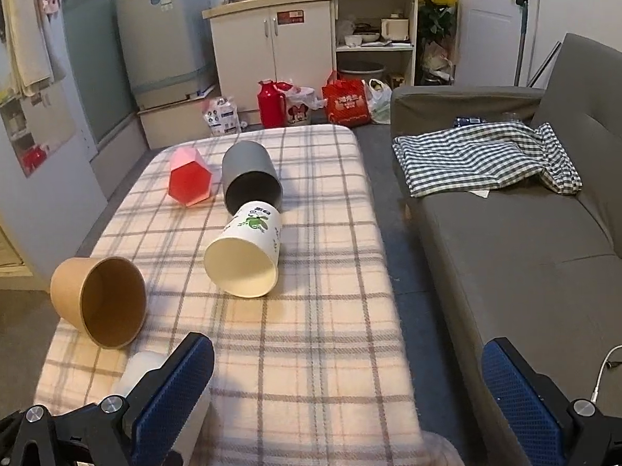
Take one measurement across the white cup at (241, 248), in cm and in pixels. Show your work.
True span ≈ 6.5 cm
Endpoints: (208, 246), (279, 251)
Span in the image = √((279 - 208)² + (251 - 246)²) = 71 px
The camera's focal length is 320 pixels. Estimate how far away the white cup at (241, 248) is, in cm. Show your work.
Distance from the camera = focal length × true span / span in the image = 320 × 6.5 / 71 = 29.3 cm
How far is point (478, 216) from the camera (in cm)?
70.4
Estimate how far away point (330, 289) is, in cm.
31.2
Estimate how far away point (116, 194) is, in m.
1.419
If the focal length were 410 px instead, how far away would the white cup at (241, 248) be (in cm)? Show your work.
Distance from the camera = focal length × true span / span in the image = 410 × 6.5 / 71 = 37.5 cm
